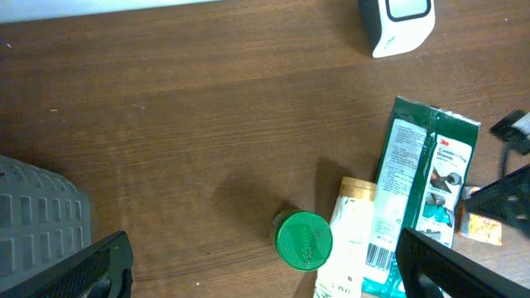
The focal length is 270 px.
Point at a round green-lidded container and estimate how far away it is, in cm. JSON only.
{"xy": [302, 235], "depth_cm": 30.9}
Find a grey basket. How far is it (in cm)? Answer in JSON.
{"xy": [45, 207], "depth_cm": 25.8}
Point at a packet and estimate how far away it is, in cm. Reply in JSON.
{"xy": [431, 135], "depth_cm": 42.2}
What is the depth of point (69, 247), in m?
0.292
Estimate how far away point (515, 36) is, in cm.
48.7
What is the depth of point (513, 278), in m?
0.404
